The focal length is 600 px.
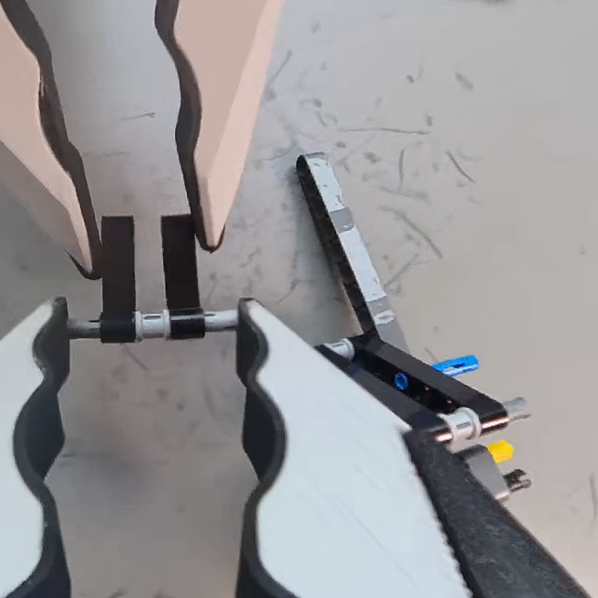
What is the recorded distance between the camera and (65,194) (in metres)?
0.121

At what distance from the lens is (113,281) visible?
0.459 ft

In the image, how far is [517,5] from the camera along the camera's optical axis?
27.9 centimetres

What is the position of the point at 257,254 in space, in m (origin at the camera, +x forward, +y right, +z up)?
(0.200, -0.015, 0.014)

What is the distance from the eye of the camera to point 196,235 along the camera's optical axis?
145 mm

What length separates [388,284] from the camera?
218 millimetres

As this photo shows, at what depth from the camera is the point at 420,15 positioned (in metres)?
0.256

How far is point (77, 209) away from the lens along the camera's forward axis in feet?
0.409

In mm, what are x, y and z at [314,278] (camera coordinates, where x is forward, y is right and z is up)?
(206, 3, 6)

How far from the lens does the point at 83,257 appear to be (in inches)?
5.34

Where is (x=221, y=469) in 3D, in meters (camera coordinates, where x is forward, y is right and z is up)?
(0.175, -0.024, -0.052)

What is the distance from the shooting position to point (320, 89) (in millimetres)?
228
